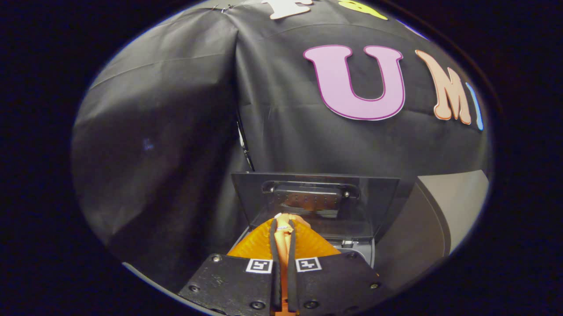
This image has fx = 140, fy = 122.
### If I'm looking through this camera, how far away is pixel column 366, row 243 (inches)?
about 10.7 in

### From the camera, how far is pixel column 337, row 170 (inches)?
about 19.2 in

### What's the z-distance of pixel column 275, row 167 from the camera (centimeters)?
about 52.6 cm

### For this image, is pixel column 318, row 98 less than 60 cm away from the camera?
yes

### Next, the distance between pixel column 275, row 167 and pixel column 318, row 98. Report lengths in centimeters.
about 31.4 cm

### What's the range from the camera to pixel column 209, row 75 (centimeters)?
about 26.7 cm

